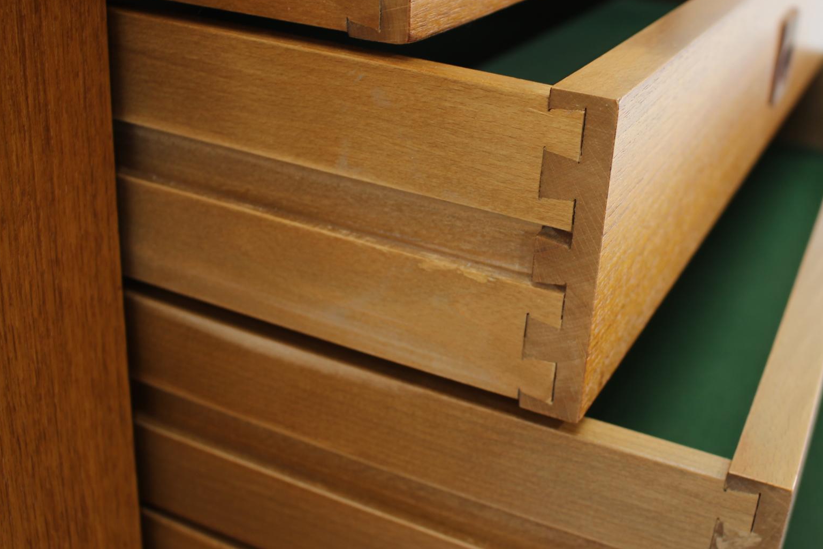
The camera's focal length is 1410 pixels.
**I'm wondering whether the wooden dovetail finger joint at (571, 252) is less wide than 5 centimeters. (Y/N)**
Y

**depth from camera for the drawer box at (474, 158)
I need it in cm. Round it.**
50 centimeters

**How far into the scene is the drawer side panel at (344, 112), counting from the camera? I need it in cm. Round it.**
51 centimeters

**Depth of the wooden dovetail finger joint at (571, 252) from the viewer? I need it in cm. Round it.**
50 centimeters

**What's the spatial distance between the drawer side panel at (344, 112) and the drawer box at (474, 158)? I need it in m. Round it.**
0.05 meters

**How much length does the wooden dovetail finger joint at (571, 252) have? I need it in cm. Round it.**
11 centimeters

